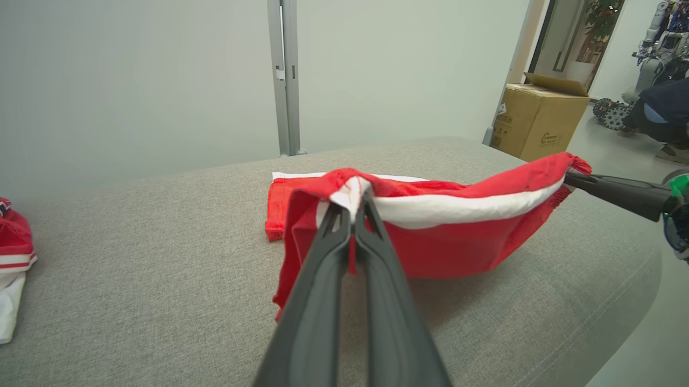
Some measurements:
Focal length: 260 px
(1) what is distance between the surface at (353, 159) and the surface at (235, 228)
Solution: 10.8 inches.
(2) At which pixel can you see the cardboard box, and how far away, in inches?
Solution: (541, 121), 45.0 inches
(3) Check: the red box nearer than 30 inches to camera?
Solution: This photo doesn't show any red box.
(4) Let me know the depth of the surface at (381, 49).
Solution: 32.9 inches.
